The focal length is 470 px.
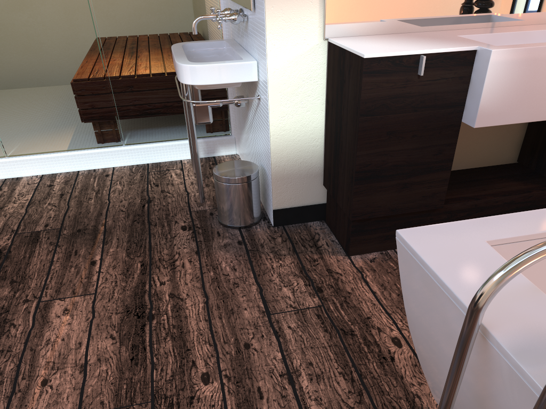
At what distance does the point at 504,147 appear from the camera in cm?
235

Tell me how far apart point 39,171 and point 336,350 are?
2.25m

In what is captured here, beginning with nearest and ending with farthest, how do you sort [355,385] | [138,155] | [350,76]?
[355,385] → [350,76] → [138,155]

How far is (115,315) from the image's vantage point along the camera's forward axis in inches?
69.9

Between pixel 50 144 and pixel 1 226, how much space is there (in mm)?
694

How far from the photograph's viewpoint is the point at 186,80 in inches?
79.8

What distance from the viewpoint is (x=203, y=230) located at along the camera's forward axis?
2.29m

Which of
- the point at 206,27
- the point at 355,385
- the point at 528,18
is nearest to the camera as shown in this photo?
the point at 355,385

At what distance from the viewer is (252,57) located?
6.83 feet

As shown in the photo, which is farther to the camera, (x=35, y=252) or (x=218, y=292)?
(x=35, y=252)

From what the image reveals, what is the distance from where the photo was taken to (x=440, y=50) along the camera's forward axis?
1.60 meters

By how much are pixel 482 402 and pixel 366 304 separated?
3.12 ft

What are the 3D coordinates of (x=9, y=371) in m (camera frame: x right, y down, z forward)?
(-0.87, 0.49, 1.55)

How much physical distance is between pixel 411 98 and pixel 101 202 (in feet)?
5.66

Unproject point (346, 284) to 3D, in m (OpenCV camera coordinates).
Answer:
(0.30, 0.24, 1.90)

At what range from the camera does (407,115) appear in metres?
1.71

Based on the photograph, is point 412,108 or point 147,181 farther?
point 147,181

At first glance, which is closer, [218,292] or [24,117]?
[218,292]

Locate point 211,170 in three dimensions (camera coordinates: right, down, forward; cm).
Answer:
(-38, -33, 293)

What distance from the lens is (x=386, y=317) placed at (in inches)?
68.0

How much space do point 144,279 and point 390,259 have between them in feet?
3.43

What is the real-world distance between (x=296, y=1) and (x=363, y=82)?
46 centimetres

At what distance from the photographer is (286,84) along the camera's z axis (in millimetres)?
1933
